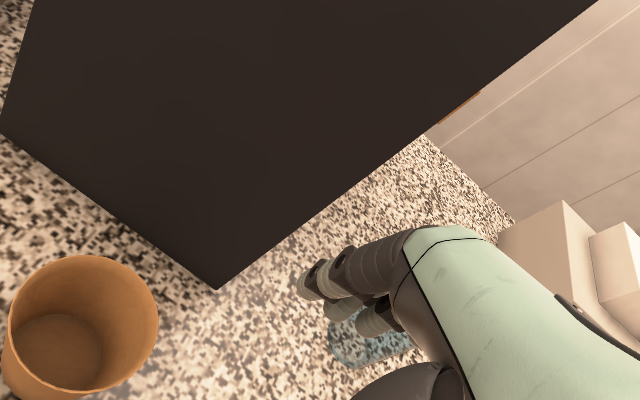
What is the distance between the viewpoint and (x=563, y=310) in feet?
0.323

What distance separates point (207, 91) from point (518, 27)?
19.3cm

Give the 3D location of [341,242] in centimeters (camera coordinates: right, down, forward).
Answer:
(2.7, 5.4, 62.0)

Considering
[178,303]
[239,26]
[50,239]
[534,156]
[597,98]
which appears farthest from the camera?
[534,156]

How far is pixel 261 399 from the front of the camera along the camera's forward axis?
17.69 inches

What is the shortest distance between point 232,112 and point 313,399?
0.305m

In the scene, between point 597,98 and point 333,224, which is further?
point 597,98

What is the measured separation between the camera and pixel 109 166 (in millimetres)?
403

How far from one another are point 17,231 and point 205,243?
14.8cm

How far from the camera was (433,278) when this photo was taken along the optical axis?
11.6 cm

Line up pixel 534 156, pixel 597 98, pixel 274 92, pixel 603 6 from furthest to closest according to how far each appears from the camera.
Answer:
pixel 534 156, pixel 597 98, pixel 603 6, pixel 274 92

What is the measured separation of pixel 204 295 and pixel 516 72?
177.7cm

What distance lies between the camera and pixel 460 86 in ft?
0.889

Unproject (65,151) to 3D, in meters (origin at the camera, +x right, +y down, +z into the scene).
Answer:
(-0.214, -0.041, 0.408)

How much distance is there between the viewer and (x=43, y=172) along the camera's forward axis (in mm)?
427

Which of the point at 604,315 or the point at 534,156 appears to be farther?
the point at 534,156

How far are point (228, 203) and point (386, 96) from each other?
16.4cm

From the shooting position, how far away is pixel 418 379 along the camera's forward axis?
9.5 cm

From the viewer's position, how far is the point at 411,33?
0.260 m

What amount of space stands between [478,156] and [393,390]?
2205 millimetres

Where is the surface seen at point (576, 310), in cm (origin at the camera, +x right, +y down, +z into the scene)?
(5.3, 2.3, 10.0)

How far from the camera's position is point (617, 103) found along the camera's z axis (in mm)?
1855
